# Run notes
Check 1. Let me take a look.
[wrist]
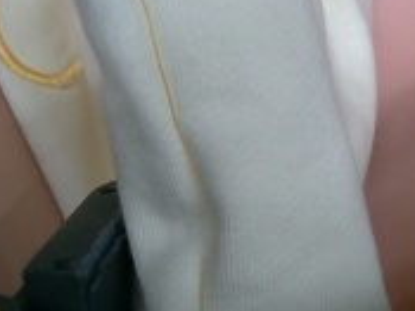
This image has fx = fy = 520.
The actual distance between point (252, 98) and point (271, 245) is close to 0.022 m.
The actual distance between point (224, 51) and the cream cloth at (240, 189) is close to 0.020 m.
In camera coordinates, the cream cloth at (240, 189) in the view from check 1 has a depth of 0.062 m.
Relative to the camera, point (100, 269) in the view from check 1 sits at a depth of 0.068 m.
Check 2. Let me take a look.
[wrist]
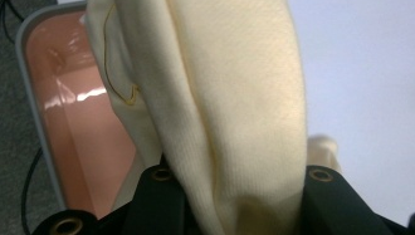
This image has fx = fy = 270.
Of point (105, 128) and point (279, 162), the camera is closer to point (279, 162).
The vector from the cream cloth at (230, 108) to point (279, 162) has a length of 0.019 m.
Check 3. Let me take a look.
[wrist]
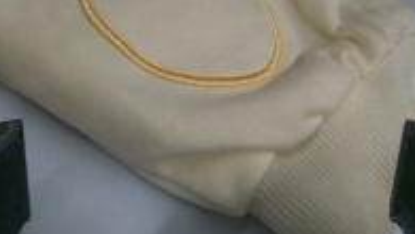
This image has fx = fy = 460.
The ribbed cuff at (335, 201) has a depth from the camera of 0.119 m.
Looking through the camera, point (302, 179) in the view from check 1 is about 0.062 m away.
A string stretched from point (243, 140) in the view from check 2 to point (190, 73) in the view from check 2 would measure 0.021 m.
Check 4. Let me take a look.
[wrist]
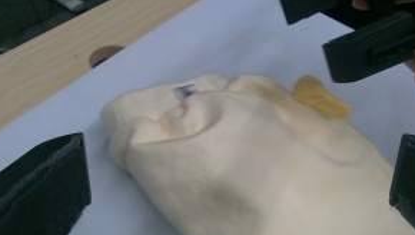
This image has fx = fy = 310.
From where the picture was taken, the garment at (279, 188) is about 0.198 m away.
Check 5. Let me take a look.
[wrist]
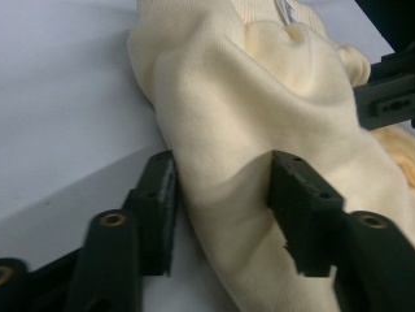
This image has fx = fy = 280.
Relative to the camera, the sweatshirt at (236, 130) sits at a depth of 0.094 m.
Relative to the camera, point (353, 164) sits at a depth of 0.123 m.
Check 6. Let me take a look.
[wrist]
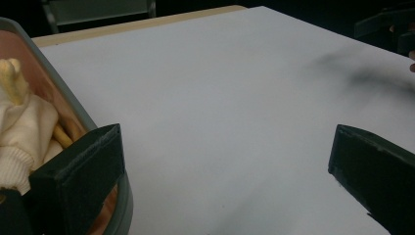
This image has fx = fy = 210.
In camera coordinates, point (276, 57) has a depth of 0.419 m.
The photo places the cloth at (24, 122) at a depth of 0.134 m.
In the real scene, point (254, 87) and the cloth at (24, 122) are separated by 0.276 m, point to point.
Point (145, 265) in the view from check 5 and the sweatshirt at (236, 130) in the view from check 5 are 0.050 m apart.
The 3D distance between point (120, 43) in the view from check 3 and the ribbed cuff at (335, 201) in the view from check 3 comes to 0.067 m.
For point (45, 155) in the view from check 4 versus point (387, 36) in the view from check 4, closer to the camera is point (45, 155) in the view from check 4.
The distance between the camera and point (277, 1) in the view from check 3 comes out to 0.151 m.
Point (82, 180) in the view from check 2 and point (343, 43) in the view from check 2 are 0.417 m apart.
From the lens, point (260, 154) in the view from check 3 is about 0.115 m away.
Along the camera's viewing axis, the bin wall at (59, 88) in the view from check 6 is 0.143 m out.
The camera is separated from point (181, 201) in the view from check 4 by 0.192 m.
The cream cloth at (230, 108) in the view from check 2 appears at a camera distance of 0.067 m.
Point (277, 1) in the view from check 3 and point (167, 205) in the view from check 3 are 0.075 m apart.
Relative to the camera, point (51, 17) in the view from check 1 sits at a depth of 0.127 m.
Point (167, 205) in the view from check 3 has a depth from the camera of 0.123 m.
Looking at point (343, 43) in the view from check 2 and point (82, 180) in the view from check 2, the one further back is point (343, 43) in the view from check 2.
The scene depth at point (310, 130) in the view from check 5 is 0.101 m.
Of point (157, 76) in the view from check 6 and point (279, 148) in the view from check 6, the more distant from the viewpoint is point (157, 76) in the view from check 6.
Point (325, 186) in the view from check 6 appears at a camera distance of 0.213 m.
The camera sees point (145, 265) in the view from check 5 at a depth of 0.073 m.
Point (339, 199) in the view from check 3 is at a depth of 0.120 m.
